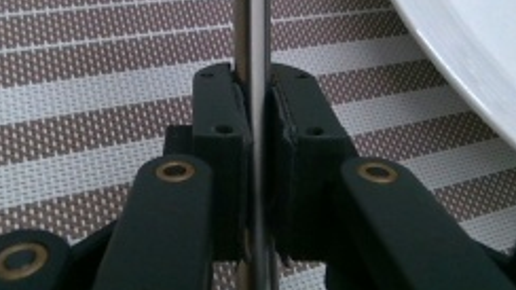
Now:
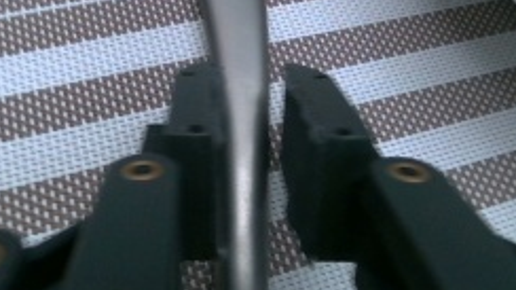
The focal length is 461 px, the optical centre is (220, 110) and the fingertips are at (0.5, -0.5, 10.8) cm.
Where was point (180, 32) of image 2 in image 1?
[159, 75]
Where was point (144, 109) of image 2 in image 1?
[126, 141]
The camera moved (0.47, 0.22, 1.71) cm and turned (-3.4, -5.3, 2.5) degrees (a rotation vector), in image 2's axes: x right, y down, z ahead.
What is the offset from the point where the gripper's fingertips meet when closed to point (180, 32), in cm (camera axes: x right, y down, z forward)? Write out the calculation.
Match in image 1: (159, 75)
Lens distortion: small
Corrected for the turn = (159, 75) rotated by (3.4, 5.3, -2.5) degrees = (200, 49)
Disparity in x = 200 - 180 = 20 px
Pixels from centre = 200 - 220 = -20 px
Depth = (focal length * move right - pixels from centre * move ahead) / disparity = (461 * 0.47 - (-20) * 1.71) / 20 = (216.67 - (-34.2)) / 20 = 250.87 / 20 = 12.5 cm
Right of the camera = (x - centre x) * depth / focal length = (180 - 220) * 12.5 / 461 = -1.1 cm
Down from the camera = (y - centre y) * depth / focal length = (32 - 110) * 12.5 / 461 = -2.1 cm
Offset = (right, down, depth) - fingertips = (-1.1, -2.1, 12.5) - (0.5, -0.5, 10.8) = (-1.6, -1.6, 1.7) cm
Between the fingers? no
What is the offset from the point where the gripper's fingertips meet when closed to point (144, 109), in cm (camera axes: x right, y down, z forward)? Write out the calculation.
Match in image 1: (126, 141)
Lens distortion: small
Corrected for the turn = (126, 141) rotated by (3.4, 5.3, -2.5) degrees = (171, 116)
Disparity in x = 171 - 144 = 27 px
Pixels from centre = 171 - 220 = -49 px
Depth = (focal length * move right - pixels from centre * move ahead) / disparity = (461 * 0.47 - (-49) * 1.71) / 27 = (216.67 - (-83.79)) / 27 = 300.46 / 27 = 11.1 cm
Right of the camera = (x - centre x) * depth / focal length = (144 - 220) * 11.1 / 461 = -1.8 cm
Down from the camera = (y - centre y) * depth / focal length = (109 - 110) * 11.1 / 461 = 0.0 cm
Offset = (right, down, depth) - fingertips = (-1.8, 0.0, 11.1) - (0.5, -0.5, 10.8) = (-2.3, 0.5, 0.3) cm
Between the fingers? maybe
